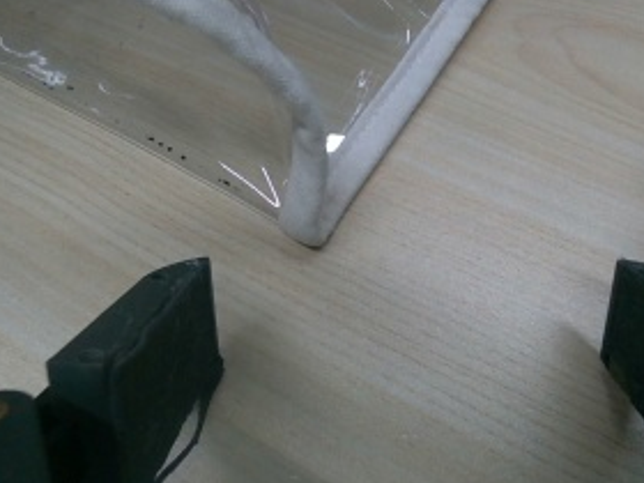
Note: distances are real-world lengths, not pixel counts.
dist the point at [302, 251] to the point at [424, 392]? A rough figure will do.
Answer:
4cm.
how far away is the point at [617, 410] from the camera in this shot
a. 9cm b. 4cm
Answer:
a. 9cm
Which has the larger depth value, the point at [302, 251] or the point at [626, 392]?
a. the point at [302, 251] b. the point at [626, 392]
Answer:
a. the point at [302, 251]
